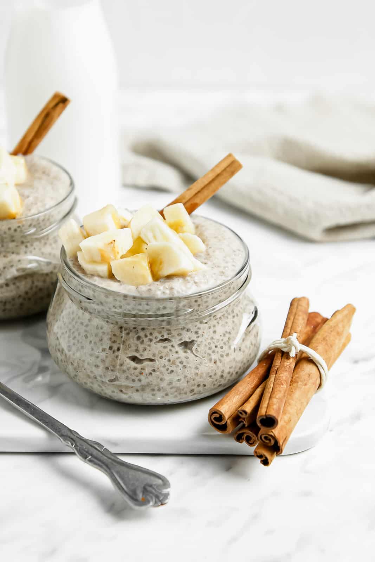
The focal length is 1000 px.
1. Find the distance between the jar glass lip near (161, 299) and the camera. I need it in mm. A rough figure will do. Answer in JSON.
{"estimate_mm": 464}
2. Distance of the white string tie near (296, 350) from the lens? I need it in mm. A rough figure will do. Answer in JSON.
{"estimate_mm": 500}
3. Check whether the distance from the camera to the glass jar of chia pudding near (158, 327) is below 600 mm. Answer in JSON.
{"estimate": true}
